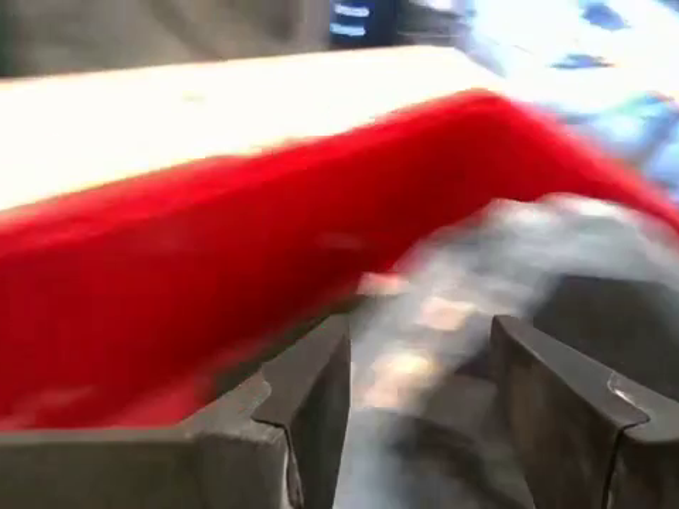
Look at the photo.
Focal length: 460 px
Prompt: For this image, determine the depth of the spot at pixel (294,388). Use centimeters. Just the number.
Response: 7.0

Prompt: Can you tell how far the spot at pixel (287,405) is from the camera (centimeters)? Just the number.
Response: 6.5

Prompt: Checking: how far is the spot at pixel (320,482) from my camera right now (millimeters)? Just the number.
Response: 78

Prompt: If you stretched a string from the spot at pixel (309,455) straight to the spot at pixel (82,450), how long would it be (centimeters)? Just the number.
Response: 4.0

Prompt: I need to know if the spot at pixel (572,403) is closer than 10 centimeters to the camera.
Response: yes

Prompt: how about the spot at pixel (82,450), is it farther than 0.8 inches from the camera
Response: yes

